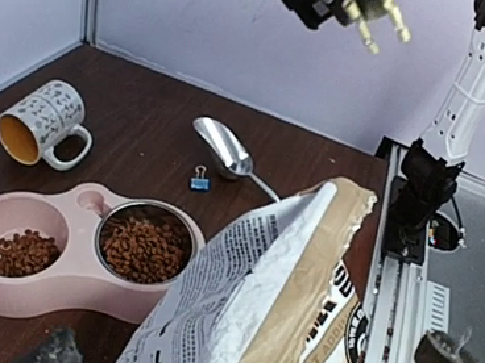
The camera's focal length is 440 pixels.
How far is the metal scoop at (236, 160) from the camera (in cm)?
69.9
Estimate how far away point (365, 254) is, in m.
0.613
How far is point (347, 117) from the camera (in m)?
0.876
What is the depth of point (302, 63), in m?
0.856
